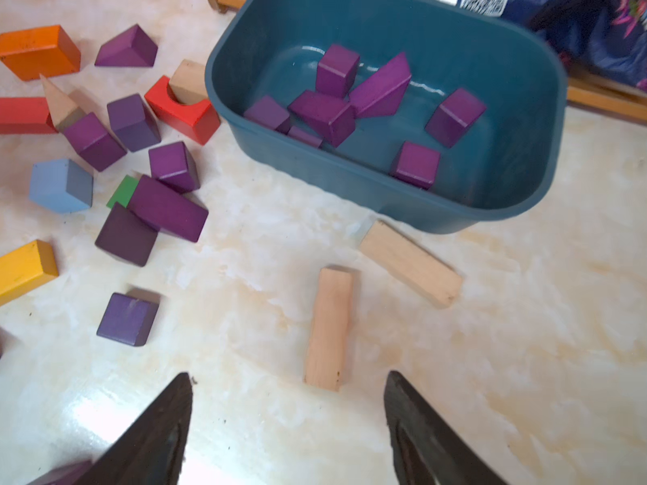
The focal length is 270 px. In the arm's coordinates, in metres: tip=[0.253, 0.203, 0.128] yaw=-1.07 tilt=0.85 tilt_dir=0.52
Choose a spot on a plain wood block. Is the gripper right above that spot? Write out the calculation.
Plain wood block: pixel (406, 260)
Spot straight below the gripper: (288, 369)
Error right in the picture ≈ 0.090 m
Error up in the picture ≈ 0.073 m
Picture right, in the arm's axes = (cos(yaw), sin(yaw)) = (cos(-1.07), sin(-1.07)) = (0.480, -0.877)
Picture up, in the arm's axes = (-sin(yaw), cos(yaw)) = (0.877, 0.480)
Move = error right · picture right + error up · picture up = 0.090 · (0.480, -0.877) + 0.073 · (0.877, 0.480) = (0.107, -0.044) m
Goal = tip + move = (0.253, 0.203) + (0.107, -0.044) = (0.360, 0.159) m
Length of the move = √(0.107² + (-0.044)²) = 0.116 m
Lined up (within 0.02 m)? 0.116 ≥ 0.02, so no
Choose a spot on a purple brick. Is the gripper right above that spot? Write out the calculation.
Purple brick: pixel (134, 123)
Spot straight below the gripper: (288, 369)
Error right in the picture ≈ -0.133 m
Error up in the picture ≈ 0.178 m
Picture right, in the arm's axes = (cos(yaw), sin(yaw)) = (cos(-1.07), sin(-1.07)) = (0.480, -0.877)
Picture up, in the arm's axes = (-sin(yaw), cos(yaw)) = (0.877, 0.480)
Move = error right · picture right + error up · picture up = -0.133 · (0.480, -0.877) + 0.178 · (0.877, 0.480) = (0.092, 0.202) m
Goal = tip + move = (0.253, 0.203) + (0.092, 0.202) = (0.345, 0.405) m
Length of the move = √(0.092² + 0.202²) = 0.222 m
Lined up (within 0.02 m)? 0.222 ≥ 0.02, so no
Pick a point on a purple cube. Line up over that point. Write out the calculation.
Purple cube: pixel (462, 108)
Spot straight below the gripper: (288, 369)
Error right in the picture ≈ 0.145 m
Error up in the picture ≈ 0.188 m
Picture right, in the arm's axes = (cos(yaw), sin(yaw)) = (cos(-1.07), sin(-1.07)) = (0.480, -0.877)
Picture up, in the arm's axes = (-sin(yaw), cos(yaw)) = (0.877, 0.480)
Move = error right · picture right + error up · picture up = 0.145 · (0.480, -0.877) + 0.188 · (0.877, 0.480) = (0.234, -0.037) m
Goal = tip + move = (0.253, 0.203) + (0.234, -0.037) = (0.487, 0.166) m
Length of the move = √(0.234² + (-0.037)²) = 0.237 m
Lined up before moving (within 0.02 m)? 0.237 ≥ 0.02, so no
